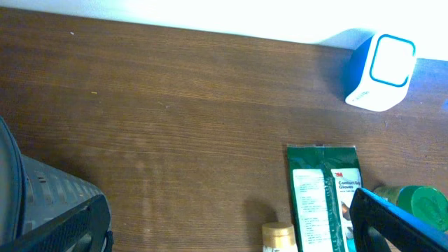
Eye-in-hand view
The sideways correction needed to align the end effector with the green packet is 17.8 cm right.
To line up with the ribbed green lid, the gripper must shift right.
